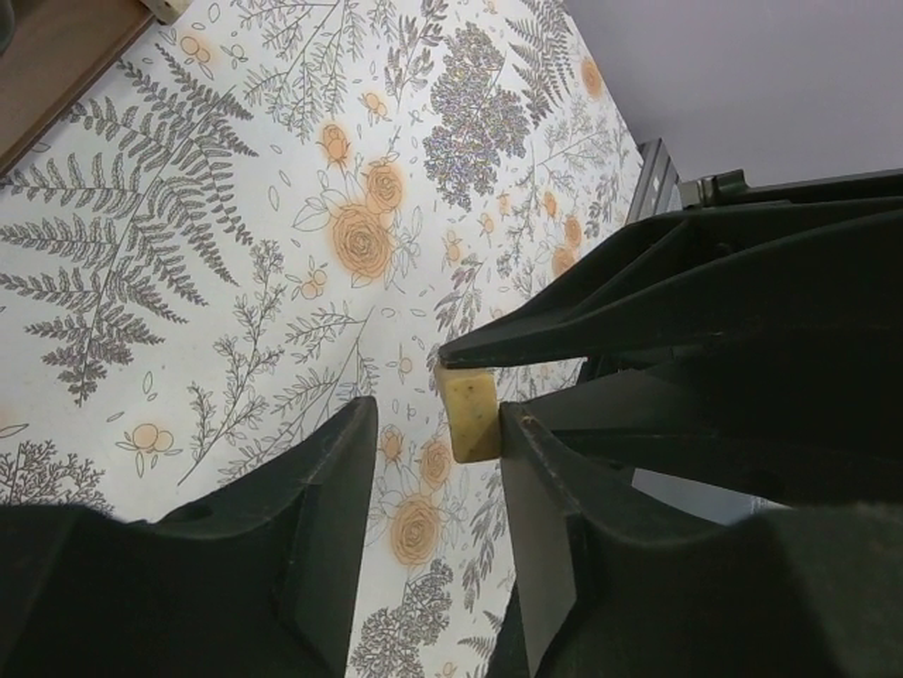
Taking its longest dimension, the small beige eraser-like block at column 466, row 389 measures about 0.023 m.
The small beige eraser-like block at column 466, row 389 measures 0.013 m across.
